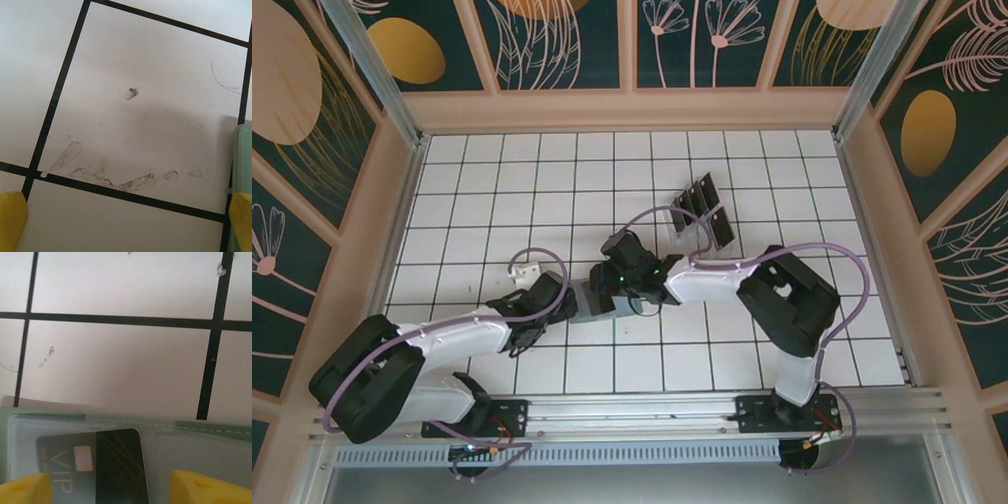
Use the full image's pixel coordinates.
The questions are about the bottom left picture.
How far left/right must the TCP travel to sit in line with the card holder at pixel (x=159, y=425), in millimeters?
Right 21 millimeters
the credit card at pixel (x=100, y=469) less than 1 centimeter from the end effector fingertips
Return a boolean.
False
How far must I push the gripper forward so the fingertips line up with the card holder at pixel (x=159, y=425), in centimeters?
Around 2.8 centimeters
